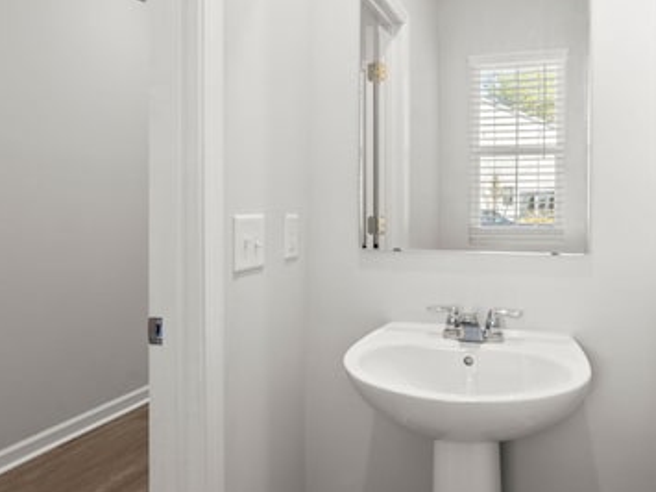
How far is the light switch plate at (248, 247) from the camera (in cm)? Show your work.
Edge pixels: (248, 213), (248, 272)
Physical size ~ 13.5 cm
Size in the image = 272 - 213 = 59 px
Focal length ~ 540 px
Distance from the camera = focal length * physical size / size in the image = 540 * 13.5 / 59 = 123.6 cm
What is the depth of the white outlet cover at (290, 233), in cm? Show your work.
Edge pixels: (291, 213), (291, 259)
Physical size ~ 12.6 cm
Size in the image = 259 - 213 = 46 px
Distance from the camera = focal length * physical size / size in the image = 540 * 12.6 / 46 = 147.9 cm
